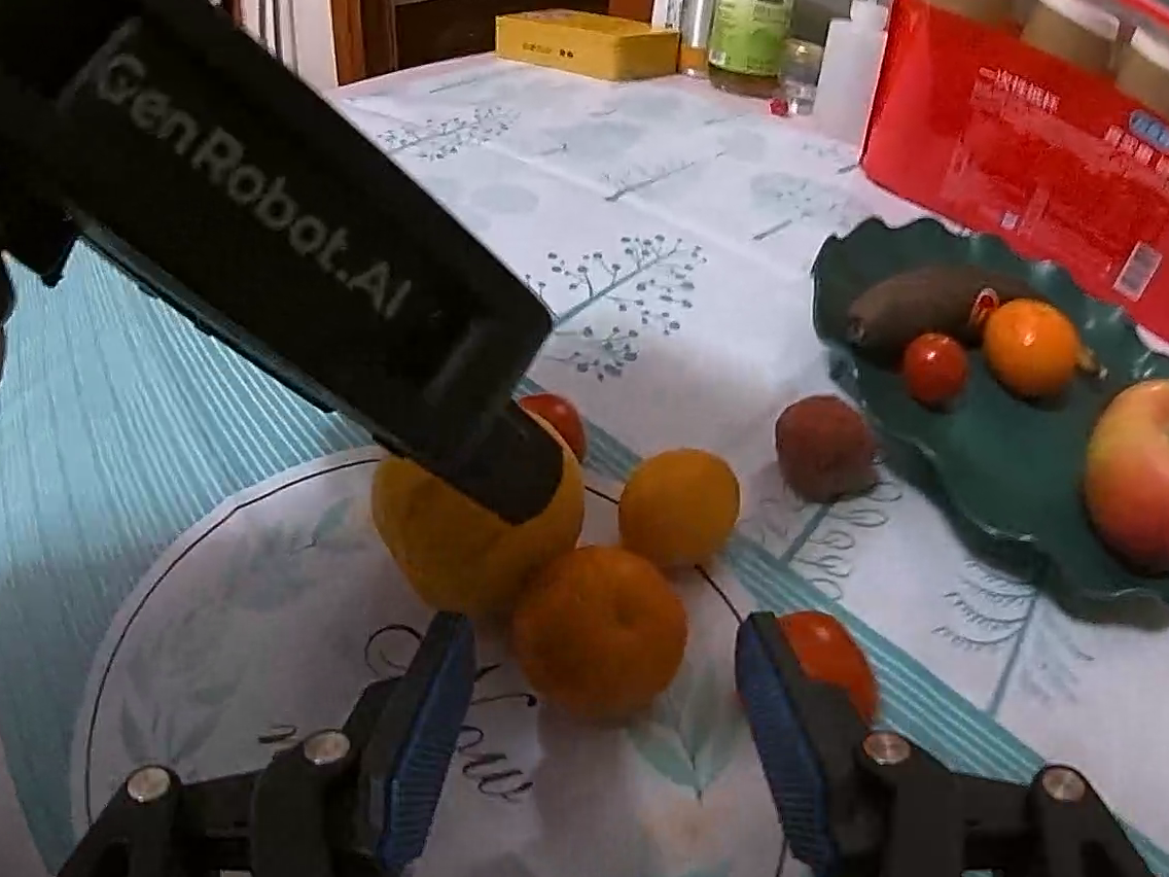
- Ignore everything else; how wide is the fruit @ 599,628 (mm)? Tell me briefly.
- The width of the fruit @ 599,628 is 40 mm.
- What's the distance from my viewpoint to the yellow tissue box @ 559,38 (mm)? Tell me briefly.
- Seen from the camera, the yellow tissue box @ 559,38 lies at a depth of 531 mm.
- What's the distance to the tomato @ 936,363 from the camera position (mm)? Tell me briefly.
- The depth of the tomato @ 936,363 is 214 mm.
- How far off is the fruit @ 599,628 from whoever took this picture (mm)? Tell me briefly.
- The fruit @ 599,628 sits 131 mm from the camera.
